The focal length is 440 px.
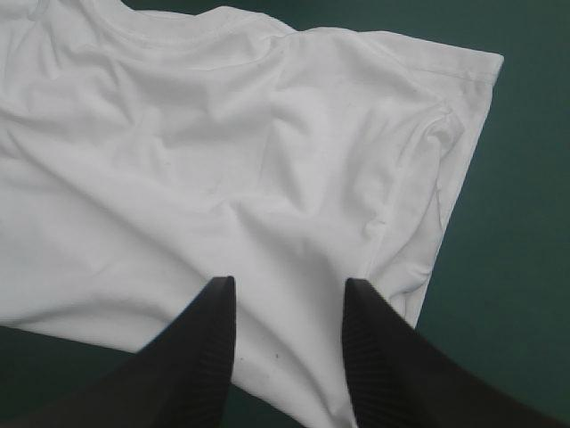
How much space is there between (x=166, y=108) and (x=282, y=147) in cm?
10.6

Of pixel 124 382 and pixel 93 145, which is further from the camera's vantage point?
pixel 93 145

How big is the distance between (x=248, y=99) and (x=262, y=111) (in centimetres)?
1.6

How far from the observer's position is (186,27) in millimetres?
371

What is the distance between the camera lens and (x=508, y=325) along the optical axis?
302 mm

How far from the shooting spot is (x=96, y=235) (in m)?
0.360

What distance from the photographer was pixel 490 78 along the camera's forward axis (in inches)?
12.67

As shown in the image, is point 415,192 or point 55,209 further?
point 55,209

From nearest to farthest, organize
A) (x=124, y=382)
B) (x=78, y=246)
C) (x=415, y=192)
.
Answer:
1. (x=124, y=382)
2. (x=415, y=192)
3. (x=78, y=246)

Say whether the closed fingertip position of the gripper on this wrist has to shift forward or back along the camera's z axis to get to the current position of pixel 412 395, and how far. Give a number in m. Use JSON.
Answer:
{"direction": "back", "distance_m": 0.055}

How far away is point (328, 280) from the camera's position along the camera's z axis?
288 mm

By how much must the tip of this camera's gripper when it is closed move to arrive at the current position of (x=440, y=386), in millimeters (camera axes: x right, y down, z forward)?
(23, -1, -52)

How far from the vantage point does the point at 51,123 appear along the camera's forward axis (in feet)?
1.254

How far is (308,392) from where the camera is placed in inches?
11.81

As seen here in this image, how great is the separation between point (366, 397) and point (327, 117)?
0.263m

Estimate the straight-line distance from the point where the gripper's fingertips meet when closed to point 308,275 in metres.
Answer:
0.183

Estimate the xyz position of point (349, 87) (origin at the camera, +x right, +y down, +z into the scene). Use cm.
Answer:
(4.9, -8.0, 33.5)

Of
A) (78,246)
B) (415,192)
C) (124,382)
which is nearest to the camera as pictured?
(124,382)

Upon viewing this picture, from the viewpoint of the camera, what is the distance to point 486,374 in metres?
0.301

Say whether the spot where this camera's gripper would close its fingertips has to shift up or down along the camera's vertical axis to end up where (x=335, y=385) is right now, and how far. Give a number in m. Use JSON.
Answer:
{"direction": "down", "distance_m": 0.094}

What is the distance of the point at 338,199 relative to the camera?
1.035 feet

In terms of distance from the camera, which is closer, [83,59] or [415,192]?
[415,192]

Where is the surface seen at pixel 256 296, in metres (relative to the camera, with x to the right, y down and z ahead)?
(-0.020, 0.074, 0.316)

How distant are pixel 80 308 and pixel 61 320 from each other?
0.071ft

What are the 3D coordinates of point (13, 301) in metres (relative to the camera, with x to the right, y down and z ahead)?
(-0.226, 0.091, 0.371)

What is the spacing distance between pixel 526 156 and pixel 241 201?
0.207 meters
